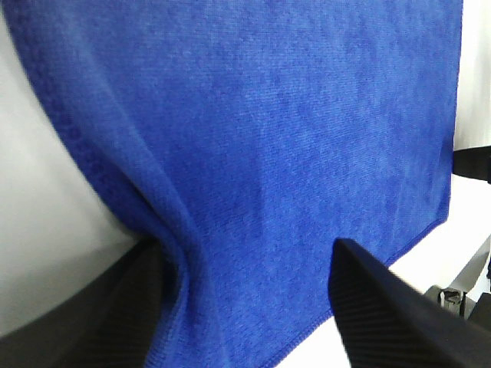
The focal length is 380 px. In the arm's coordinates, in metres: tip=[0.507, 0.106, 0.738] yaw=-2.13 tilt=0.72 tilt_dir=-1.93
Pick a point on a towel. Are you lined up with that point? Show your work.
Towel: pixel (268, 115)
Where the gripper would land if lowered straight down: (205, 244)
Error right in the image ≈ 0.038 m
Error up in the image ≈ 0.044 m
Image right, in the arm's axes = (cos(yaw), sin(yaw)) = (cos(-2.13), sin(-2.13)) = (-0.531, -0.848)
Image up, in the arm's axes = (-sin(yaw), cos(yaw)) = (0.848, -0.531)
Move = error right × image right + error up × image up = 0.038 × (-0.531, -0.848) + 0.044 × (0.848, -0.531) = (0.017, -0.056) m
Target = tip + move = (0.507, 0.106) + (0.017, -0.056) = (0.524, 0.050) m
Distance to move = √(0.017² + (-0.056)²) = 0.059 m
Lined up (within 0.02 m)? 0.059 ≥ 0.02, so no
